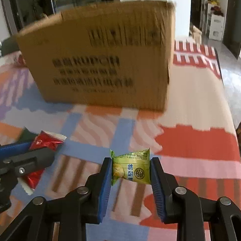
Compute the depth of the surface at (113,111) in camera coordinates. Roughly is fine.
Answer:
24 centimeters
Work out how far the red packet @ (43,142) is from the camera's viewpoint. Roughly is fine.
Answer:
13 centimeters
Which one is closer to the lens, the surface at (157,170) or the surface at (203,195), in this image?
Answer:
the surface at (157,170)
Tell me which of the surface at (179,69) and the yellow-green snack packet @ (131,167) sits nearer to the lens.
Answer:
the yellow-green snack packet @ (131,167)
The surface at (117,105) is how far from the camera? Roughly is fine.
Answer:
24 centimeters
